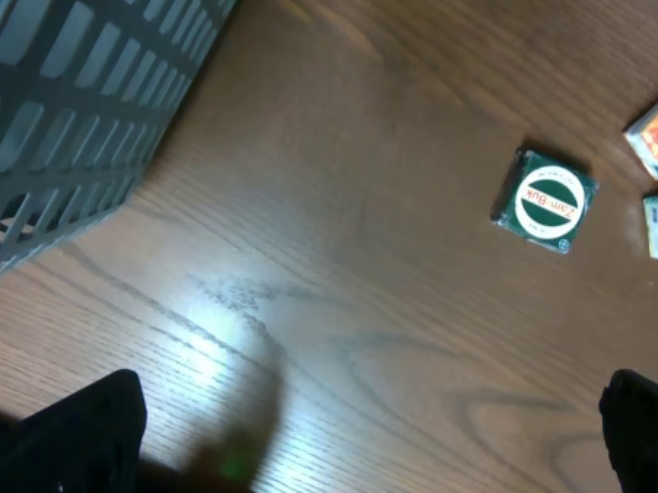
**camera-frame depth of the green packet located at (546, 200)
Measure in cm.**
36.2 centimetres

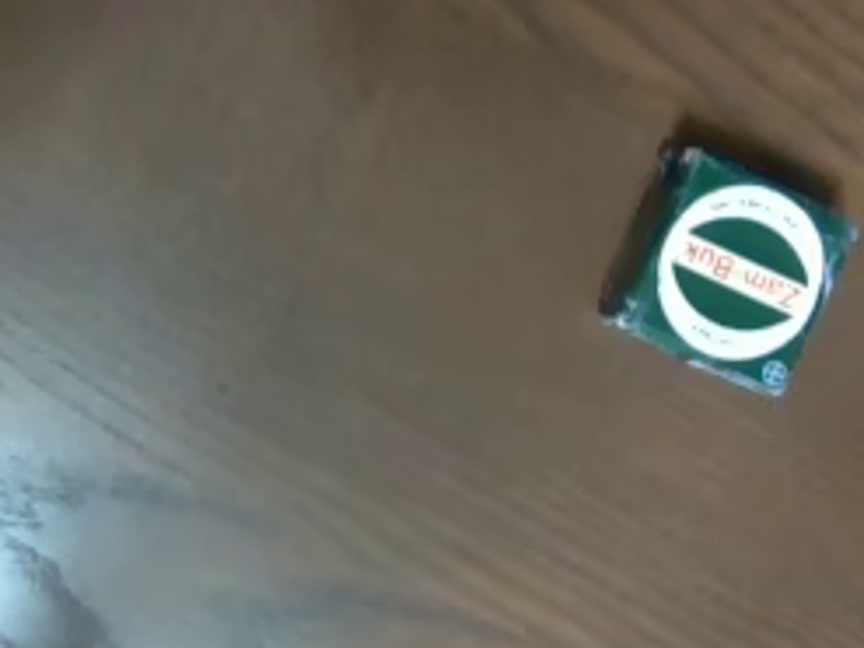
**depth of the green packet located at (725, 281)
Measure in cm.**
36.3 centimetres

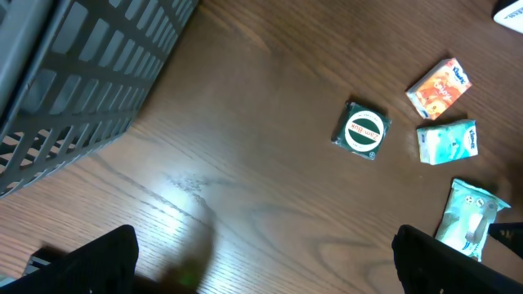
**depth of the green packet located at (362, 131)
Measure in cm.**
36.3 centimetres

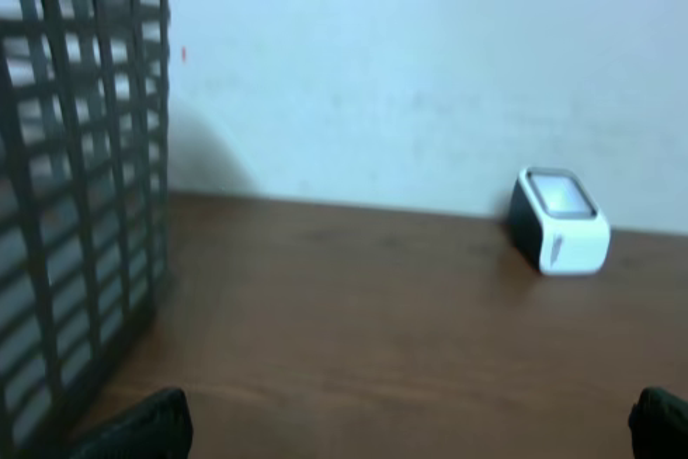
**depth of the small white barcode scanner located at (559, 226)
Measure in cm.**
49.3 centimetres

